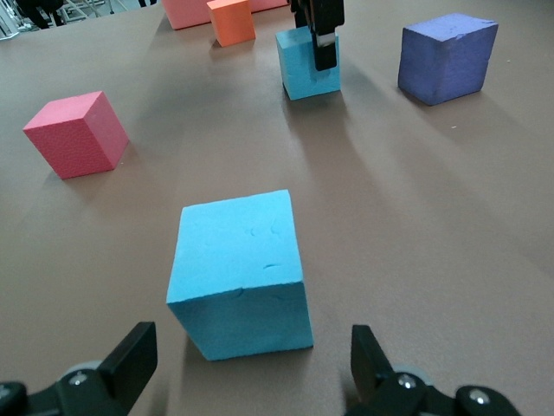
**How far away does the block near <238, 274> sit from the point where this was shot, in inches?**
approx. 5.8in

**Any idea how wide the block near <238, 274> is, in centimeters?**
approx. 5.9cm

